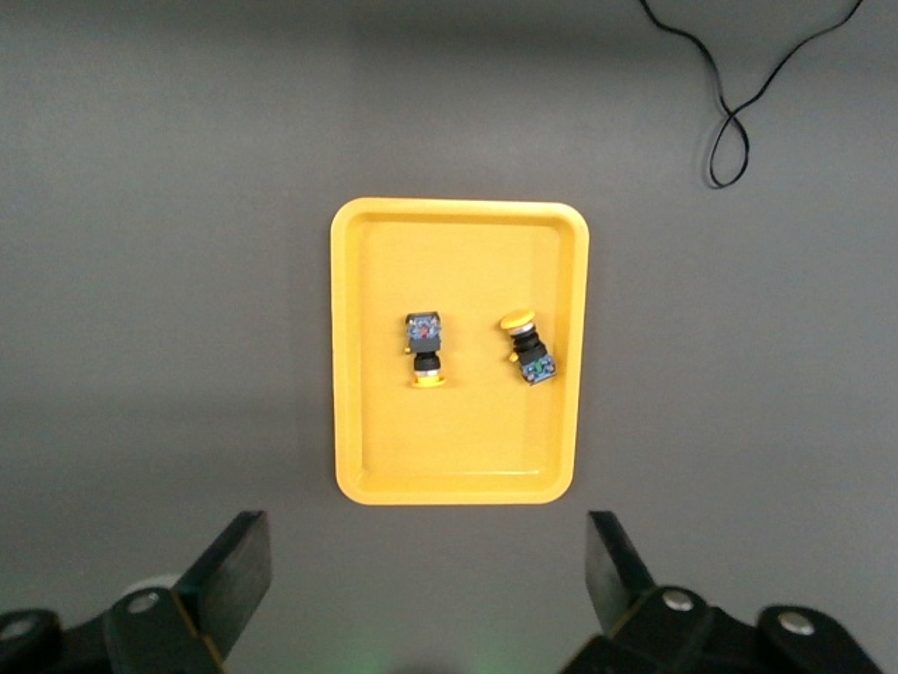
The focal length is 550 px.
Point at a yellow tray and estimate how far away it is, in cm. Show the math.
Location: (481, 438)
Edges: (459, 201), (459, 503)
Size in the image = 503 - 201 = 302 px
Real size ≈ 33.3 cm
Depth = focal length * real size / size in the image = 550 * 33.3 / 302 = 60.6 cm
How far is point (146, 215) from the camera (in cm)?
56.5
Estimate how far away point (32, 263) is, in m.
0.569
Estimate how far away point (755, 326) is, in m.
0.620
